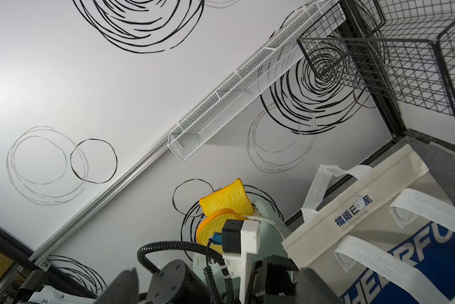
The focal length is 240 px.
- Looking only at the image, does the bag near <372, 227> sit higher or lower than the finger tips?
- Higher.
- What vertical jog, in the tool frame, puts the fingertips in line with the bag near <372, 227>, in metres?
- Down by 0.130 m.
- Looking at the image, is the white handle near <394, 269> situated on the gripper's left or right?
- Right.
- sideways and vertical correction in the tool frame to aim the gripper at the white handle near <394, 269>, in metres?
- Right by 0.178 m and down by 0.130 m.
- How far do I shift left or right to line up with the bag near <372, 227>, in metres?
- Right by 0.186 m.
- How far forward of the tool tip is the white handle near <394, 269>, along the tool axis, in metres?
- 0.104 m.
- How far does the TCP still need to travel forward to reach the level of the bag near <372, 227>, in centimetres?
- 15.8 cm.
